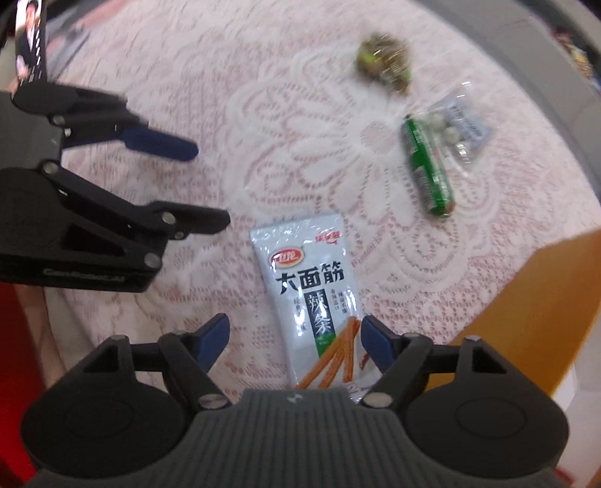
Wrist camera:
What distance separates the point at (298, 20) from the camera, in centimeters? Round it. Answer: 25 centimeters.
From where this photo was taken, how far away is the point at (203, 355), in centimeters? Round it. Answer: 10 centimeters.
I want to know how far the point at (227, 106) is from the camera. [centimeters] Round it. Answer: 22 centimeters.
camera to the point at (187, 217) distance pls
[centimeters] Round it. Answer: 14 centimeters.
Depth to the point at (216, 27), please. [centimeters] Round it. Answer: 24 centimeters.
